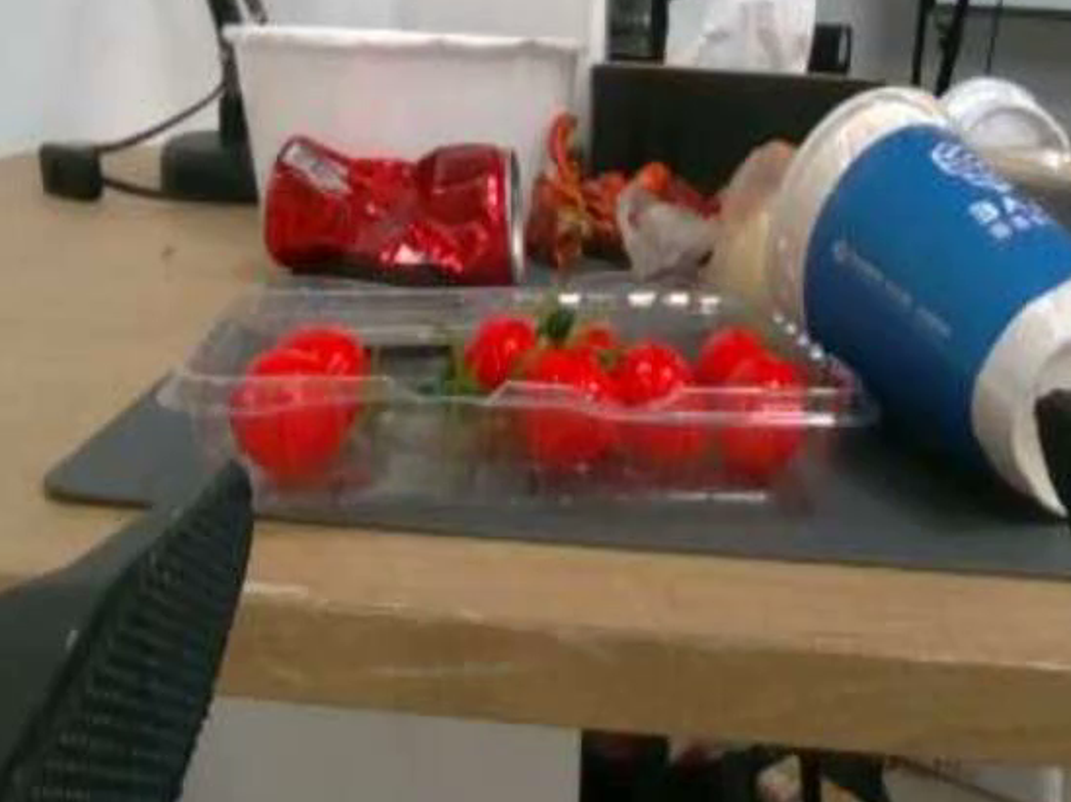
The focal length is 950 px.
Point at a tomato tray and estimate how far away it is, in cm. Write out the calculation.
Location: (510, 397)
Edges: (160, 395), (859, 395)
Span in the image = 859 - 160 = 699 px
Physical span ≈ 18.7 cm
Distance from the camera = focal length * physical span / span in the image = 950 * 18.7 / 699 = 25.4 cm
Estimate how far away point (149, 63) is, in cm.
84.5
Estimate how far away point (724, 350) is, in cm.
31.0
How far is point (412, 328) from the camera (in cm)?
35.6
